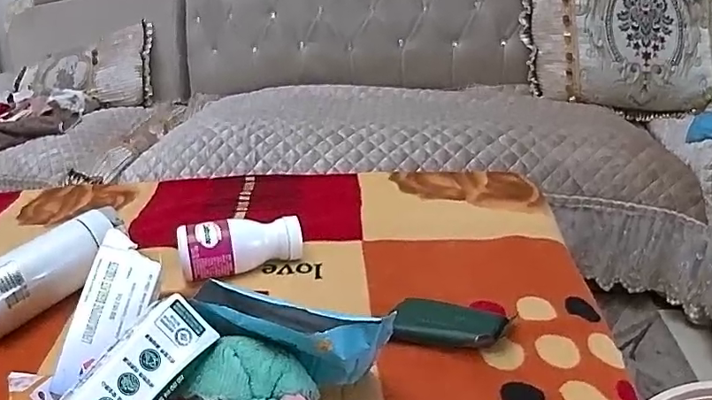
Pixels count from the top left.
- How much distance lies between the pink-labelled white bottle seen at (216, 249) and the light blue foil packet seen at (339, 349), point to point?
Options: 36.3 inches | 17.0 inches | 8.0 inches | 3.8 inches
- 8.0 inches
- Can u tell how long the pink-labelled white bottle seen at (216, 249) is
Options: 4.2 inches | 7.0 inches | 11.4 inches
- 4.2 inches
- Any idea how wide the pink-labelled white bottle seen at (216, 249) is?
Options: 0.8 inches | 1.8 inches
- 1.8 inches
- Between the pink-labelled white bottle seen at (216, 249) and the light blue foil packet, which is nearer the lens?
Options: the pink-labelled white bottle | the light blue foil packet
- the light blue foil packet
